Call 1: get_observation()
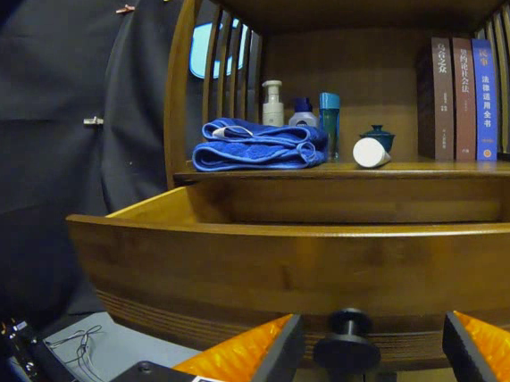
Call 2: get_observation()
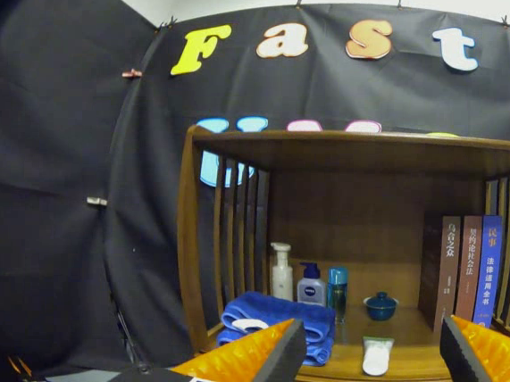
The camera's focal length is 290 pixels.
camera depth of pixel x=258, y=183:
66.6 centimetres
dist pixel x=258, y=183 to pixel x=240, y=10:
129.3 centimetres
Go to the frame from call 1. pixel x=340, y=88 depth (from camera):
62.2 centimetres
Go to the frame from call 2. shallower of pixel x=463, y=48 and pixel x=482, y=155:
pixel x=482, y=155
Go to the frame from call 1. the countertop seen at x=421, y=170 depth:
28.9 centimetres
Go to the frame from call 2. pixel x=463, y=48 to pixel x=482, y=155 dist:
108.2 centimetres
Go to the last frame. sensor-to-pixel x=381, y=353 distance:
34.8 centimetres
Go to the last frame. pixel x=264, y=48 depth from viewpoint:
121.1 centimetres
